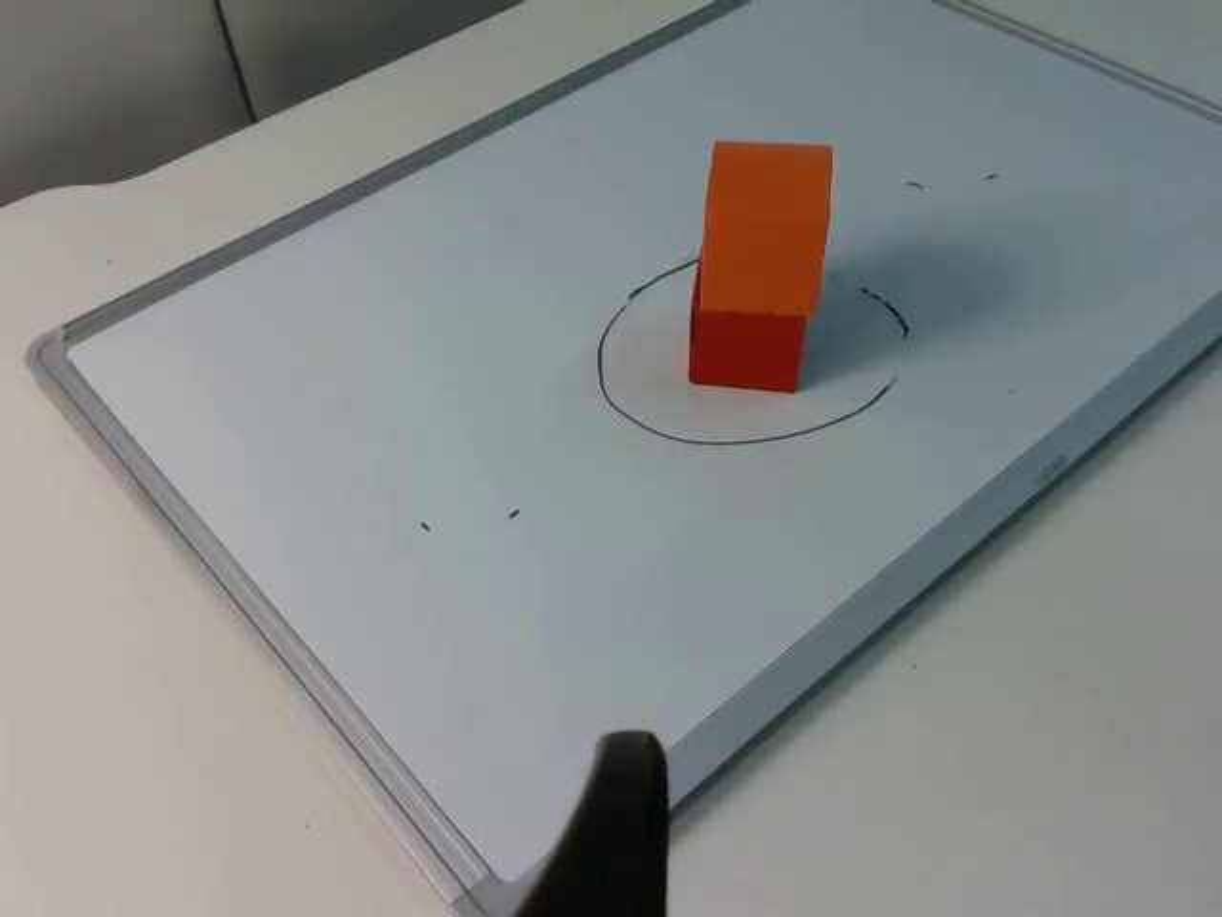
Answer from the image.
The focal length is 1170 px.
Q: Give the depth of the red cube at (743, 348) relative to the camera. In mm, please. No need to be exact. Write numbers in words.
A: five hundred eighteen millimetres
Q: The orange cube at (768, 230) length in mm? No need to be exact. Write numbers in words.
A: one hundred eight millimetres
Q: depth of the orange cube at (768, 230)
In mm, please. No need to be exact. Write numbers in words.
A: four hundred seventy-six millimetres
Q: How much is the width of the orange cube at (768, 230) in mm? No need to be exact. Write numbers in words.
A: fifty-two millimetres
